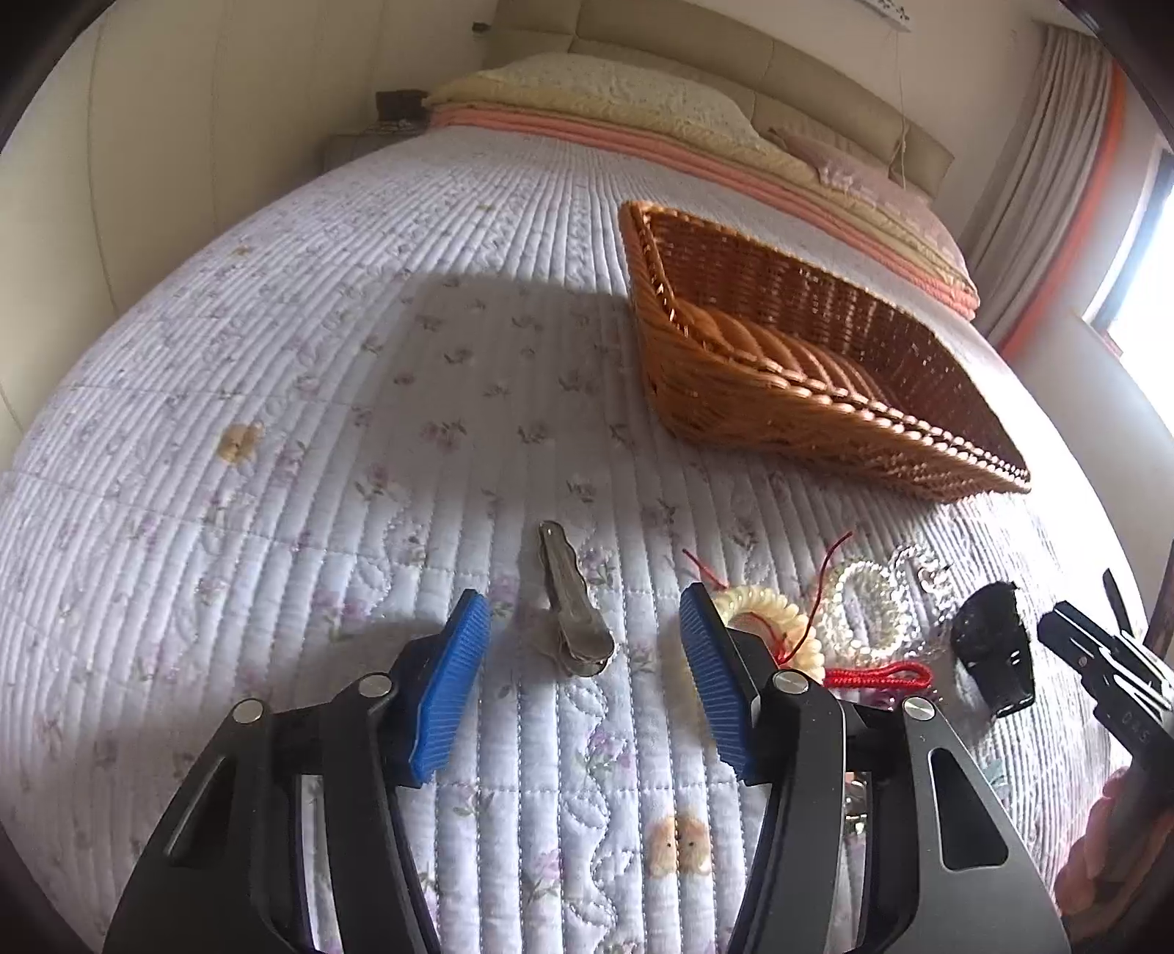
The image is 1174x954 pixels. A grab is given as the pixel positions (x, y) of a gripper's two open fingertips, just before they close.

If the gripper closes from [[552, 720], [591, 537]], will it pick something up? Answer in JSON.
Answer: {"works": false, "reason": "slips"}

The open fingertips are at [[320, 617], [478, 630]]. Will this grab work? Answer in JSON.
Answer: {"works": false, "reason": "misses"}

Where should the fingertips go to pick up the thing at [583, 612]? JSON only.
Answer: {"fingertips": [[475, 658], [655, 586]]}

